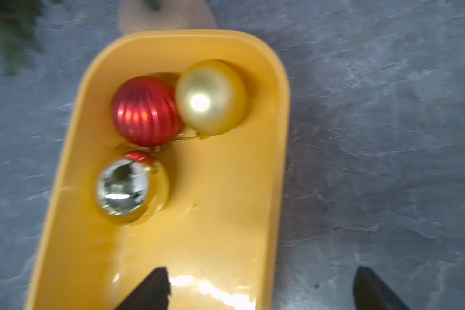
**Turned upside down, would this picture show the red bauble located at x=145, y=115 on the gripper's right? Answer in JSON.**
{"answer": "yes"}

**The red bauble sits toward which compass direction, west or east, if this photo was taken with the camera level and looking south? Answer in JSON.**
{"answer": "east"}

